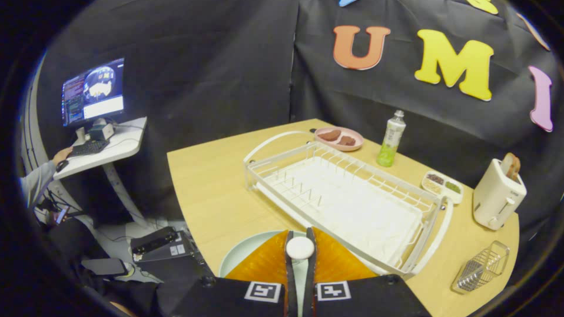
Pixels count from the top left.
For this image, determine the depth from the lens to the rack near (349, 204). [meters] 0.386 meters
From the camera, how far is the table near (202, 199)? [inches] 15.2 inches
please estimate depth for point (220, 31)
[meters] 0.699 meters
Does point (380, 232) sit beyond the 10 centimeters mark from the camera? yes
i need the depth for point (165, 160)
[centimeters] 92.3 centimeters
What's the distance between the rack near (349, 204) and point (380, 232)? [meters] 0.101 meters
